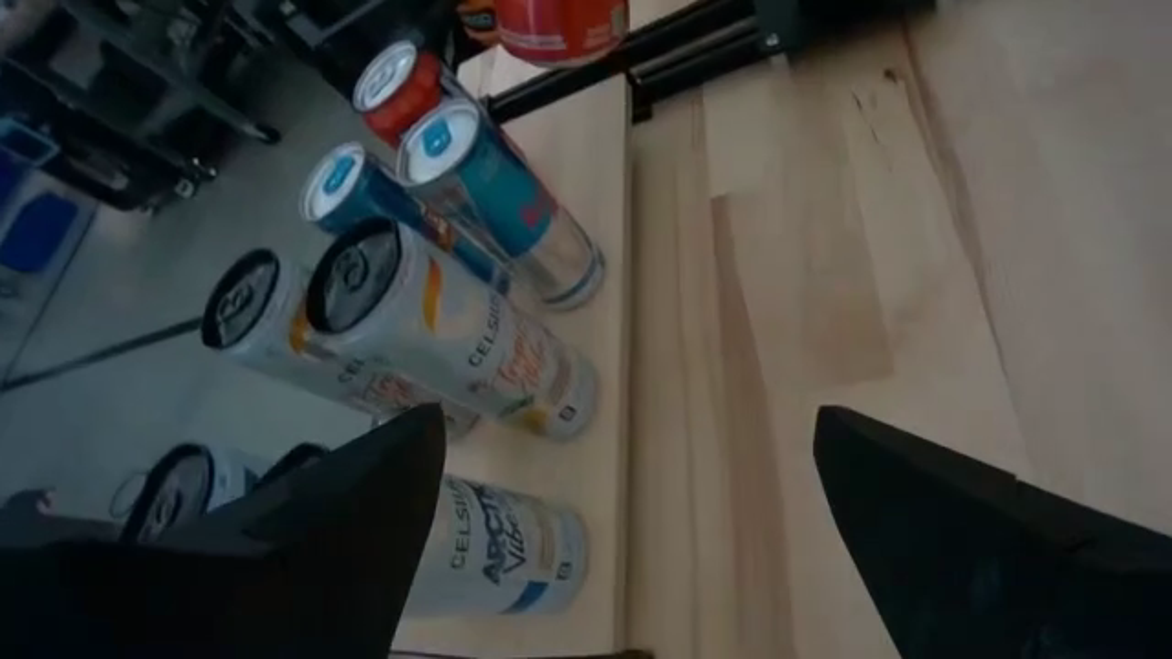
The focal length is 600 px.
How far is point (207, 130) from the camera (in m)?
2.691
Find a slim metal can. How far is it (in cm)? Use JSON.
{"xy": [253, 328], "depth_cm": 26.4}
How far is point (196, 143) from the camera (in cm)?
265.7
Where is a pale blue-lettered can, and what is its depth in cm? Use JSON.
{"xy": [352, 193], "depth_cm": 31.6}
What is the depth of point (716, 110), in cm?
45.6
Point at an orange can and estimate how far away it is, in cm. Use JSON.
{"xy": [559, 33], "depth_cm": 26.7}
